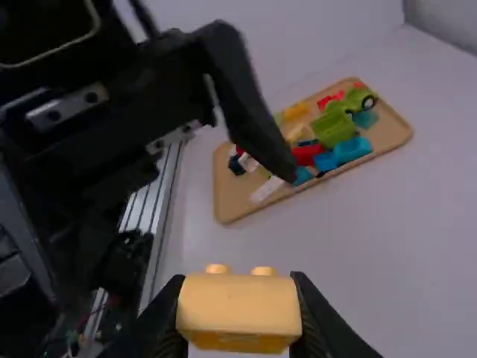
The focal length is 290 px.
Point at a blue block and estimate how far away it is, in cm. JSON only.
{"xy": [355, 148], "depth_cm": 48.8}
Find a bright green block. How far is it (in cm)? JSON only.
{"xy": [333, 128], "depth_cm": 53.7}
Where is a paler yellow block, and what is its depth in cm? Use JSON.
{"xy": [247, 313], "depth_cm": 7.2}
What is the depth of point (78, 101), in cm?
13.9
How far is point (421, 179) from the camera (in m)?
0.413
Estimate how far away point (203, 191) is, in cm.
66.6
